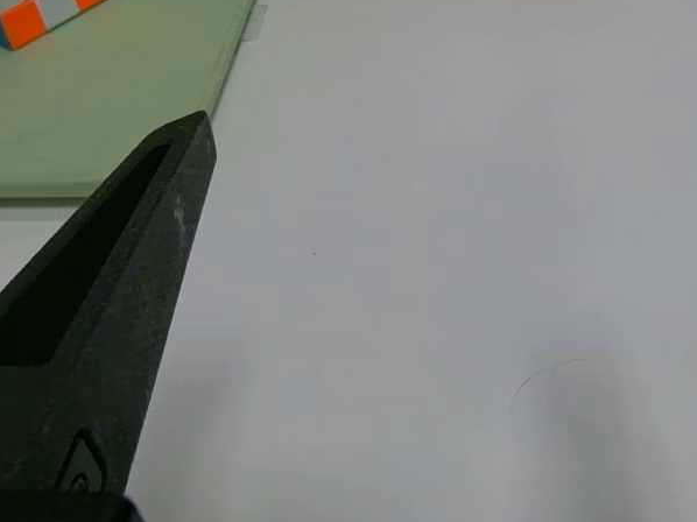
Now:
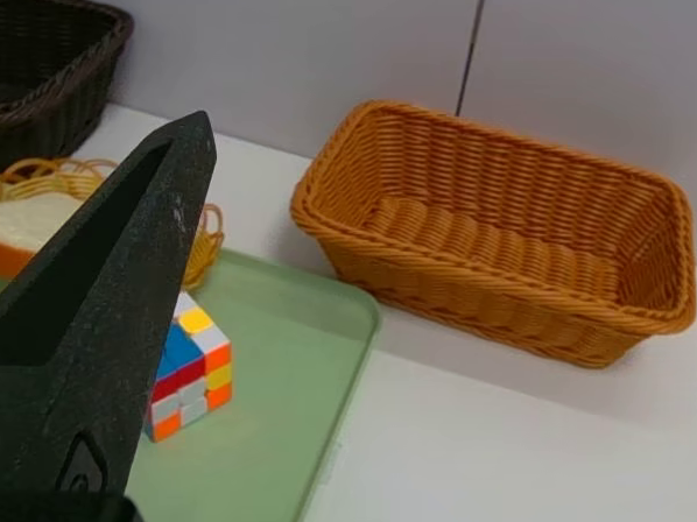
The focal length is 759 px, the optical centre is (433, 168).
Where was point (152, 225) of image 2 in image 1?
on the gripper
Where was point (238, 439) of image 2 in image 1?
[127, 27]
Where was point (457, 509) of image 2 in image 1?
[432, 25]
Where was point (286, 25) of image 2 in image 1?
out of view
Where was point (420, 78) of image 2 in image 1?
out of view
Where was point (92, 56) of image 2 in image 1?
out of view
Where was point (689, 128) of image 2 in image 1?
out of view
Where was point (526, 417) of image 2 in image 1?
out of view
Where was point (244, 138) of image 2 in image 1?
out of view
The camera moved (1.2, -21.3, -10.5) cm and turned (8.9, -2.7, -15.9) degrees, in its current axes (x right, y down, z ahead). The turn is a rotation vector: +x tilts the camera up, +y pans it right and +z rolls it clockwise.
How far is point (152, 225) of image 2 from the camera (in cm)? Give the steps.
In image 1: it moves with the camera, so can't triangulate
Estimated depth ~ 9.4 cm
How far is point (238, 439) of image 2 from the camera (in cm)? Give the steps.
In image 1: (127, 27)
Lens distortion: small
Corrected for the turn = (127, 27) rotated by (-8.9, 2.7, 15.9) degrees = (206, 76)
Shift in y = 76 - 439 = -363 px
Pixels from centre = 76 - 168 = -92 px
Depth = (focal length * move down - pixels from centre * move ahead) / shift = (759 * (-21.3) - (-92) * (-10.5)) / (-363) = (-16166.7 - 966) / (-363) = -17132.7 / (-363) = 47.2 cm
